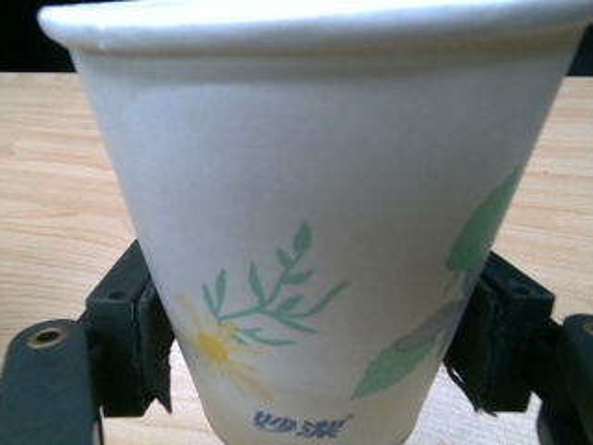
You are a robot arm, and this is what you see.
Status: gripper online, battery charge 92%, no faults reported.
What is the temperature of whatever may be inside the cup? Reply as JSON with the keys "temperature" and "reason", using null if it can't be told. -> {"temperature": null, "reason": "A photo can't show how hot or cold it is."}
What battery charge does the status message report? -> 92%
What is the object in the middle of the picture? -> A paper cup
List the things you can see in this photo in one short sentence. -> A white paper cup with a plant design is between two black gripper fingers, with a light wood-grain surface behind.
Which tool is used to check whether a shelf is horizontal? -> A spirit level
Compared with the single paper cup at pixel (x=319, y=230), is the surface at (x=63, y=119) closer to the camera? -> no
